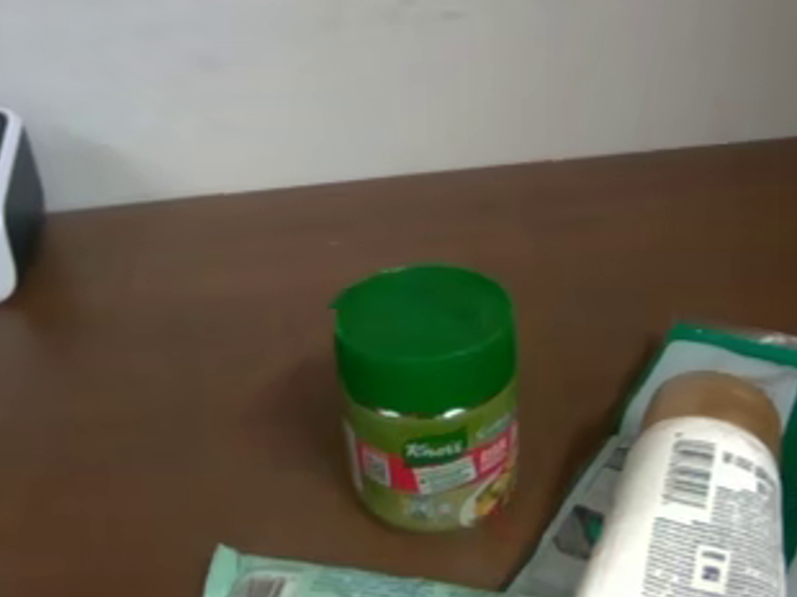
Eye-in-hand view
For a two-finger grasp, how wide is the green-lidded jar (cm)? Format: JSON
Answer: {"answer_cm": 6.1}
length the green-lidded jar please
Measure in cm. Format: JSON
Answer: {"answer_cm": 10.0}
